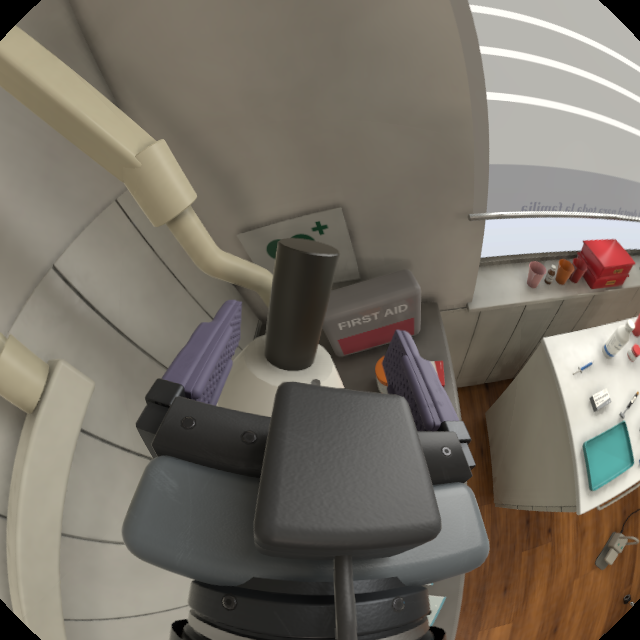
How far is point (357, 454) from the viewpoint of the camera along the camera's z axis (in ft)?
0.14

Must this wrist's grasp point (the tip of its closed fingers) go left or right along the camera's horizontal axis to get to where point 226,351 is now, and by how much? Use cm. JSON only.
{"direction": "left", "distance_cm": 4.7}

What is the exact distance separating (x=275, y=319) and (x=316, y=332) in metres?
0.05

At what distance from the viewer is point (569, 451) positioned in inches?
14.64

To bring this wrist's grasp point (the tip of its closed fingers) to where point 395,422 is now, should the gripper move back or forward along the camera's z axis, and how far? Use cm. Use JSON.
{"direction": "back", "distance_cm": 10.9}

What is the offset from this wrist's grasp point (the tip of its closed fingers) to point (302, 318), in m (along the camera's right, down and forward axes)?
(-0.016, -0.011, 0.113)

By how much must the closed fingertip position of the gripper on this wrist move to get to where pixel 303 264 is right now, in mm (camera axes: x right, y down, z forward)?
(-14, -63, 85)

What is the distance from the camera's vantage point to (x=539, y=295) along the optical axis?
26.57 inches

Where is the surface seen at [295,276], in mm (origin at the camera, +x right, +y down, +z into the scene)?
(-24, -43, 249)

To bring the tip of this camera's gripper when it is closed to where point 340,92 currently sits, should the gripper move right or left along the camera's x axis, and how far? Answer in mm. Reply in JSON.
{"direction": "right", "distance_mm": 40}

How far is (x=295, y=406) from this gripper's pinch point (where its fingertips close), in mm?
110

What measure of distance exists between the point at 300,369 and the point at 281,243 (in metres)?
0.15

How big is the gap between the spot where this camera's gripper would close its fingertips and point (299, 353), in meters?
0.14

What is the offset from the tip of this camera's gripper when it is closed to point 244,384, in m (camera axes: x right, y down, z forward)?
(-0.090, 0.069, 0.137)

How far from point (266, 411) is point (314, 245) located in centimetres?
19.7

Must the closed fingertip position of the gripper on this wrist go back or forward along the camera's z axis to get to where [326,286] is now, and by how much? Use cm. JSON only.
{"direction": "forward", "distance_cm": 10.8}

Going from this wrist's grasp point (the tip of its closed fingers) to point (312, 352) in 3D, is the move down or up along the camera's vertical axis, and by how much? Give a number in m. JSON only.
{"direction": "down", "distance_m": 0.030}

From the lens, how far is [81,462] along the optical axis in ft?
0.79

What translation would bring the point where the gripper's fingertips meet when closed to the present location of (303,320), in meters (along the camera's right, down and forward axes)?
(-0.015, -0.009, 0.115)

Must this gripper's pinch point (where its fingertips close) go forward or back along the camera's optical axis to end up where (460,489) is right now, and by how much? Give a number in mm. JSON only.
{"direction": "back", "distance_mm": 103}
